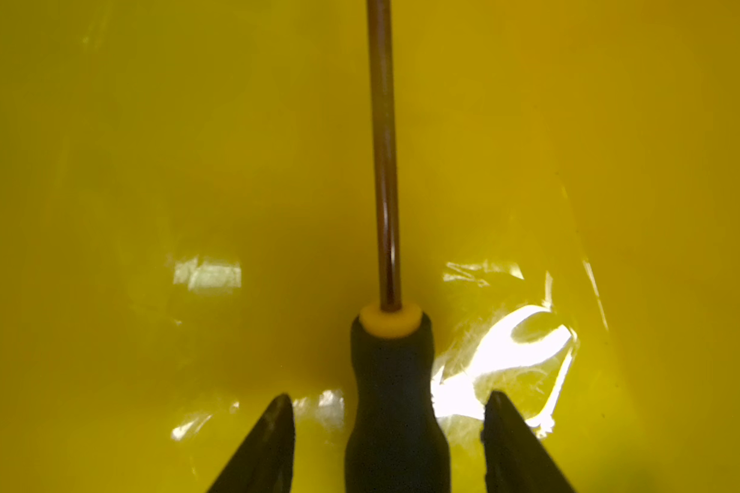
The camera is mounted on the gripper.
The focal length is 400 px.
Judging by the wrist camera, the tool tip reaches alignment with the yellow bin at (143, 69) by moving up.
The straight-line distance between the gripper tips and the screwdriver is 11 millimeters.
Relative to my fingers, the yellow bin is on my left.
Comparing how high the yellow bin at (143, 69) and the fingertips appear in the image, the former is higher.
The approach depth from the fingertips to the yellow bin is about 28 millimeters.
